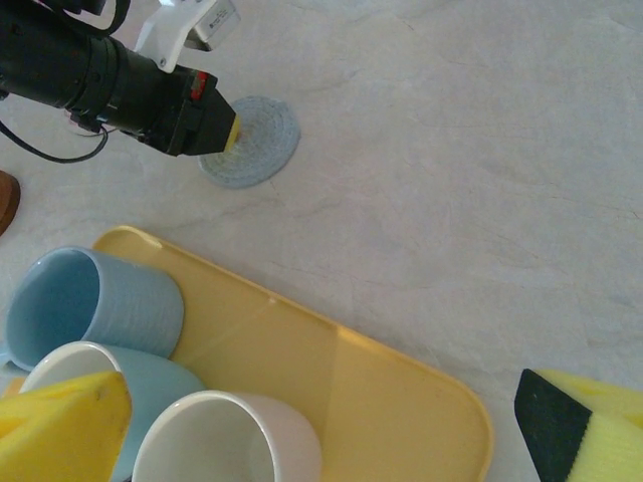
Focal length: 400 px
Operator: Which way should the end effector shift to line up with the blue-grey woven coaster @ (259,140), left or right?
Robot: left
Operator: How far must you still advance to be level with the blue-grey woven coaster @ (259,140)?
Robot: 32.4 centimetres
